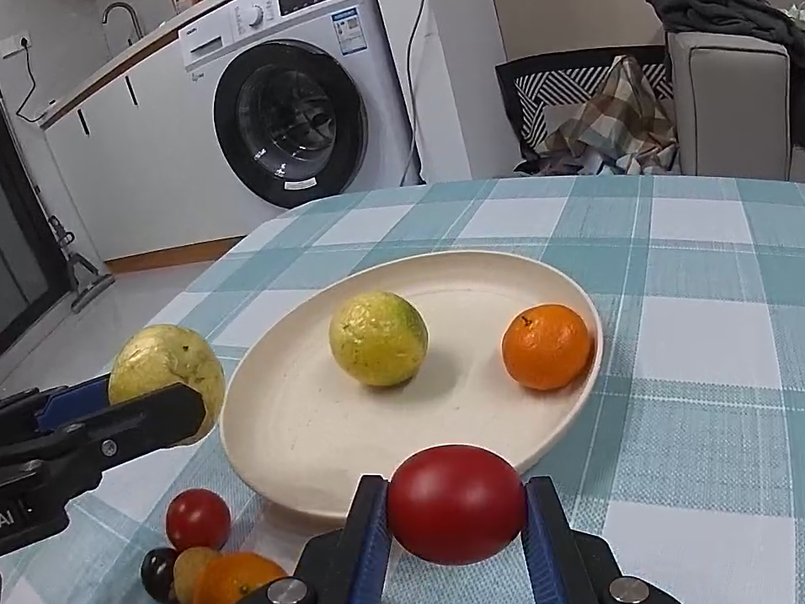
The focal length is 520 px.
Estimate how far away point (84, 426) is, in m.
0.13
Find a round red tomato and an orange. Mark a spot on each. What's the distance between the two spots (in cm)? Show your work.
Round red tomato: at (455, 499), depth ~ 10.6 cm
Orange: at (549, 343), depth ~ 22.2 cm
Gap across the image ~ 5.6 cm
Depth gap = 22.2 - 10.6 = 11.6 cm
Straight-line distance = sqrt(gap across the image**2 + depth gap**2) = sqrt(5.6**2 + 11.6**2) = 12.9 cm
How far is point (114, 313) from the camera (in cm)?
167.9
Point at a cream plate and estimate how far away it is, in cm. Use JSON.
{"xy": [301, 430], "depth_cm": 25.8}
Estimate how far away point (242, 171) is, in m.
1.26
